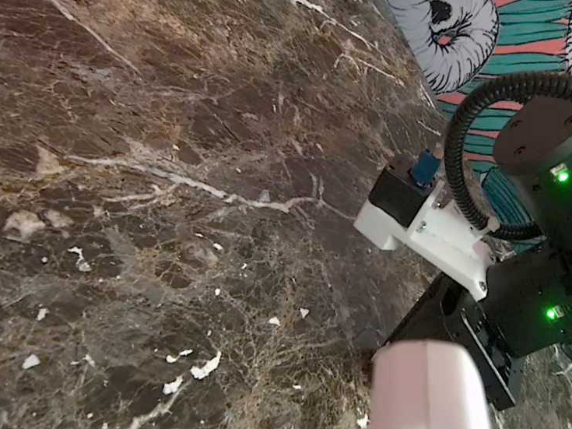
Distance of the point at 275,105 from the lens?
About 0.456 meters
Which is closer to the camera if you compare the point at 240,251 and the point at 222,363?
The point at 222,363
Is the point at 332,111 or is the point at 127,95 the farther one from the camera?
The point at 332,111
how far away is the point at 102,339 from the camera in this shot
About 0.264 meters
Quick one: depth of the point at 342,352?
About 0.362 meters
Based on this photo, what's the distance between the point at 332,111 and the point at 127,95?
About 0.221 meters
